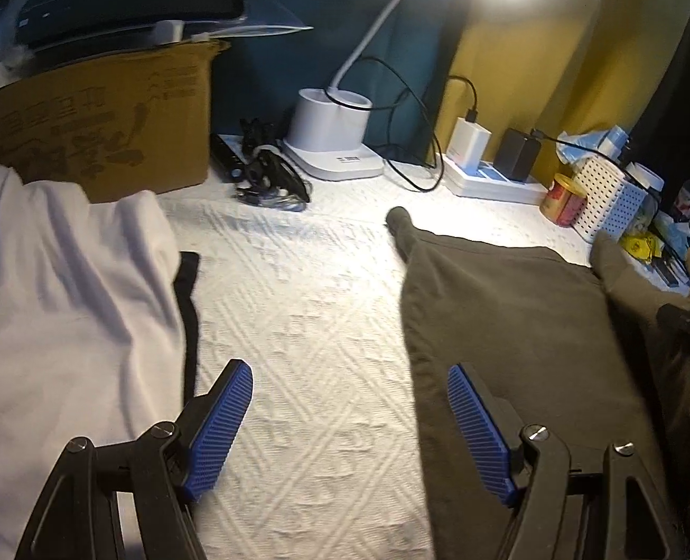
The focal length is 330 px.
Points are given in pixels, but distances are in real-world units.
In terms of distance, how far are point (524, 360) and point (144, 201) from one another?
0.262 meters

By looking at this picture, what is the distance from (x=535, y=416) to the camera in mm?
162

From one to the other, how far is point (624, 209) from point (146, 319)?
1.843 ft

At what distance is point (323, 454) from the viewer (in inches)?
5.46

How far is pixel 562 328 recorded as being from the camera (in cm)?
22.8

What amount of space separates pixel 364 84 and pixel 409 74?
5.6 centimetres

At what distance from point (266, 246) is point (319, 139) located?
0.543ft

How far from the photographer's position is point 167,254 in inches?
6.41

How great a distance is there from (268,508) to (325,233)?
19.3cm

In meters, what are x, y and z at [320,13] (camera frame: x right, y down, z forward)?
(-0.026, -0.273, 0.250)

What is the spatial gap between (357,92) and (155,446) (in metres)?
0.387

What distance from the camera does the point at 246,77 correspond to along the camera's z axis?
296 mm

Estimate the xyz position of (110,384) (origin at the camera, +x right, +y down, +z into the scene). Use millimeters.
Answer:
(-109, 48, 116)

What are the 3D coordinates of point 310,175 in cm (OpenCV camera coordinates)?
(-3.5, -10.7, 32.2)

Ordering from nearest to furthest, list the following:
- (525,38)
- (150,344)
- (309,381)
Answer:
(150,344)
(309,381)
(525,38)

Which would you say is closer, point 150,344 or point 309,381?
point 150,344

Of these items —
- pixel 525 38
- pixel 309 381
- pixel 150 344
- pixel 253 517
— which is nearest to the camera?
pixel 253 517

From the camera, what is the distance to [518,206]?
39.8 cm

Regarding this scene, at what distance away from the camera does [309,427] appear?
0.481 ft

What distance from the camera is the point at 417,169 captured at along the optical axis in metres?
0.398

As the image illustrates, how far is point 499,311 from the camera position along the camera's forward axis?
0.224 metres

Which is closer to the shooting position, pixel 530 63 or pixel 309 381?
pixel 309 381

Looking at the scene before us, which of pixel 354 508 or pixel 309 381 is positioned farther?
pixel 309 381
